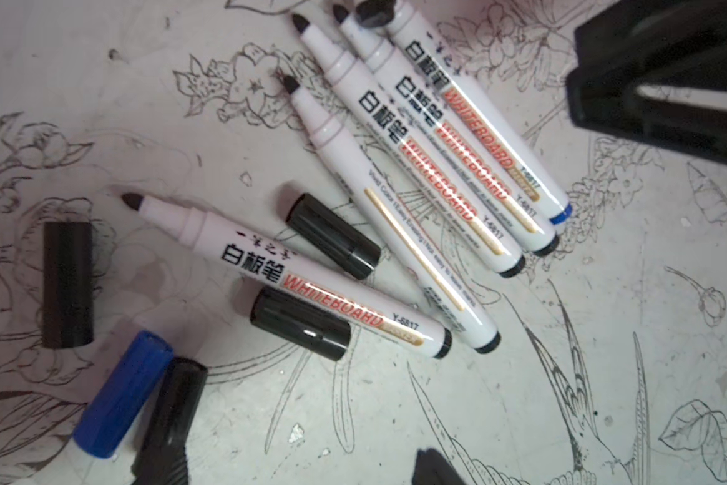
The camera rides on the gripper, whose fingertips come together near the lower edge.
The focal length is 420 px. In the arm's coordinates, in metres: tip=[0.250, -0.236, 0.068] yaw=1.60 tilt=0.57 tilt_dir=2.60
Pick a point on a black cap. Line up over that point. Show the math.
Black cap: pixel (312, 219)
Spot straight below the gripper: (250, 385)
Error right in the picture ≈ 0.020 m
Error up in the picture ≈ 0.055 m
Picture right, in the arm's axes = (cos(yaw), sin(yaw)) = (cos(1.60), sin(1.60)) = (-0.029, 1.000)
Picture up, in the arm's axes = (-sin(yaw), cos(yaw)) = (-1.000, -0.029)
Move = error right * picture right + error up * picture up = 0.020 * (-0.029, 1.000) + 0.055 * (-1.000, -0.029) = (-0.056, 0.018) m
Goal = tip + move = (0.250, -0.236) + (-0.056, 0.018) = (0.194, -0.218) m
Distance to move = sqrt((-0.056)^2 + 0.018^2) = 0.059 m
Lined up before moving (within 0.02 m)? 0.059 >= 0.02, so no
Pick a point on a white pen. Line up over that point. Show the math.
White pen: pixel (357, 89)
Spot straight below the gripper: (250, 385)
Error right in the picture ≈ 0.036 m
Error up in the picture ≈ 0.098 m
Picture right, in the arm's axes = (cos(yaw), sin(yaw)) = (cos(1.60), sin(1.60)) = (-0.029, 1.000)
Picture up, in the arm's axes = (-sin(yaw), cos(yaw)) = (-1.000, -0.029)
Move = error right * picture right + error up * picture up = 0.036 * (-0.029, 1.000) + 0.098 * (-1.000, -0.029) = (-0.099, 0.033) m
Goal = tip + move = (0.250, -0.236) + (-0.099, 0.033) = (0.151, -0.203) m
Distance to move = sqrt((-0.099)^2 + 0.033^2) = 0.104 m
Lined up before moving (within 0.02 m)? 0.104 >= 0.02, so no
